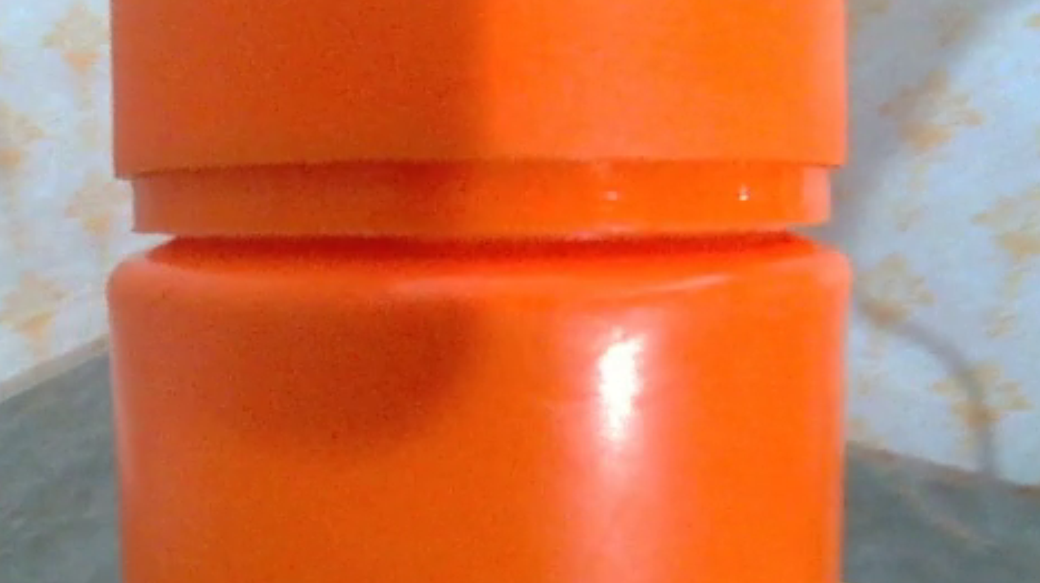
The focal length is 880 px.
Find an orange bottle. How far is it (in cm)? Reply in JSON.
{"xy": [479, 110], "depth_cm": 5.0}
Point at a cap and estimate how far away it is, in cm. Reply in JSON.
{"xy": [444, 34], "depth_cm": 5.0}
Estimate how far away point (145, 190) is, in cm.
6.2
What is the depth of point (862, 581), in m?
0.462
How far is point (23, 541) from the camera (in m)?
0.453
